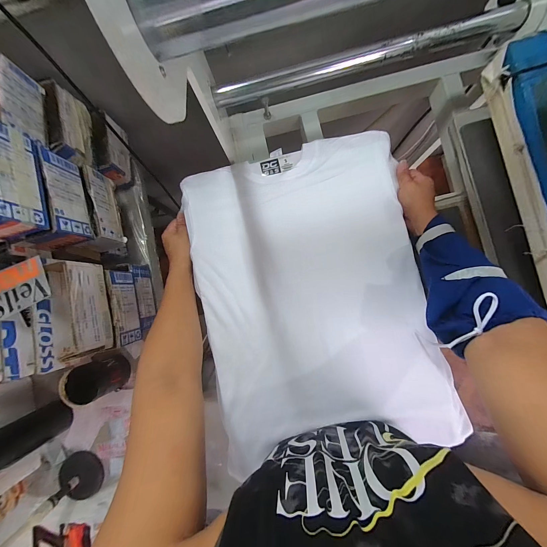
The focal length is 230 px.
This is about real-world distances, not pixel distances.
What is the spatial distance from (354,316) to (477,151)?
1.245ft

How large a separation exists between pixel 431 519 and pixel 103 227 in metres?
0.60

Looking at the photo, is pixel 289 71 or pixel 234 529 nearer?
pixel 234 529

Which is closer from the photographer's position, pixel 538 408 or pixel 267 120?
pixel 538 408

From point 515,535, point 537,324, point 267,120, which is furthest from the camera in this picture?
point 267,120

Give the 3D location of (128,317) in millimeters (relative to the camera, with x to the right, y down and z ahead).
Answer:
(-293, 89, 471)

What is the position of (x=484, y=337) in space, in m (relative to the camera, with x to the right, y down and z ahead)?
(0.255, 0.078, 0.282)

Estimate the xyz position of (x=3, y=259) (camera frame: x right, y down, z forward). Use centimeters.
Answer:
(-44.4, -2.3, 38.4)

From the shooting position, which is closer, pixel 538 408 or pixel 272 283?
pixel 538 408

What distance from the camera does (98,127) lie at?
55.7 cm

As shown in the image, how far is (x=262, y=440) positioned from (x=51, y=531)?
0.62 meters

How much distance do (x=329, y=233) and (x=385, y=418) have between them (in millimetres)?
340

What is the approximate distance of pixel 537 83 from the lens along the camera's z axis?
0.31 meters

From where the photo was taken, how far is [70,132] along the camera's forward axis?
18.60 inches

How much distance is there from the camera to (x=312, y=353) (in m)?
0.42

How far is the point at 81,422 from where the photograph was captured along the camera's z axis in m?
0.60

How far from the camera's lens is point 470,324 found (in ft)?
0.96

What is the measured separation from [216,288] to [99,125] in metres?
0.51

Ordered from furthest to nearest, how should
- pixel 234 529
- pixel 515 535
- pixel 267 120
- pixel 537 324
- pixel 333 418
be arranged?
pixel 267 120
pixel 333 418
pixel 537 324
pixel 234 529
pixel 515 535

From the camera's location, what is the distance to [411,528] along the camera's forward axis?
0.534 feet

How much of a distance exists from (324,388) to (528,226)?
40.1 cm

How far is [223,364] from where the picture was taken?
1.441ft

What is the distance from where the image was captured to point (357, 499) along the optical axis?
0.21 meters
